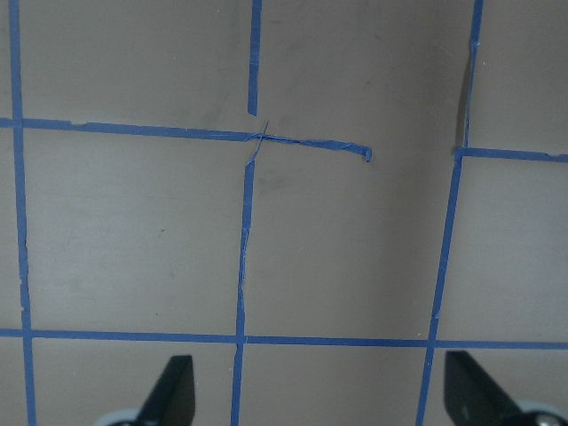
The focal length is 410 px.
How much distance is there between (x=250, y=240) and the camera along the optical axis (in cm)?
47.4

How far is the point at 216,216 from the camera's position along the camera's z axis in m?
0.465

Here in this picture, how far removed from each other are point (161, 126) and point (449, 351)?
438mm

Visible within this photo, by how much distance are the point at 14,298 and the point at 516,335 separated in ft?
1.992

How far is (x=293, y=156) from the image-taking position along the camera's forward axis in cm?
45.9

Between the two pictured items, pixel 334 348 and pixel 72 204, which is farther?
pixel 334 348

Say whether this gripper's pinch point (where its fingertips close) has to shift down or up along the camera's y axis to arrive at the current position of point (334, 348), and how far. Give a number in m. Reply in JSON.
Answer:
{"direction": "down", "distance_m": 0.107}

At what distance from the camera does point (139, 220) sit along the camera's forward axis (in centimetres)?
46.0

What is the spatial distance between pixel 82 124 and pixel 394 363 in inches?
18.05

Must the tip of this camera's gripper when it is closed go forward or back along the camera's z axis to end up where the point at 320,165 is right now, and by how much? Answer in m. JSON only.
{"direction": "forward", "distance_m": 0.303}

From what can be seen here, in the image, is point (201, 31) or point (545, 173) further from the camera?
point (545, 173)

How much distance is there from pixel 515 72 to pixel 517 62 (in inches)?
0.42

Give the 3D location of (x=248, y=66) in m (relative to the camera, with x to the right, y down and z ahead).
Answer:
(-0.039, -0.157, 0.437)

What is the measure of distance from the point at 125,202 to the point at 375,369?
0.362 metres

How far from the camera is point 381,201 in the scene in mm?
476

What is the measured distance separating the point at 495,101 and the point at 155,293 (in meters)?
0.445

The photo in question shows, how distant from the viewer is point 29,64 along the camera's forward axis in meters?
0.421

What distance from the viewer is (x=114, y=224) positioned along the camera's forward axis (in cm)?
45.9

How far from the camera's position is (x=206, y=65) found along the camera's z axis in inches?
17.07

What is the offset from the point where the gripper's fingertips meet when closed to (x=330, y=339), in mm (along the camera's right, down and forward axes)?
(43, 95, 344)

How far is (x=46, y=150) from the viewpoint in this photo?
17.26 inches

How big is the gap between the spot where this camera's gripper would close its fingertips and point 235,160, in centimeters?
32.4

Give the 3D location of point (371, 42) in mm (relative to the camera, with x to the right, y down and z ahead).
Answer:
(92, -185, 441)

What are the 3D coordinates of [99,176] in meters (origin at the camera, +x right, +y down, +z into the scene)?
(-0.201, -0.042, 0.448)
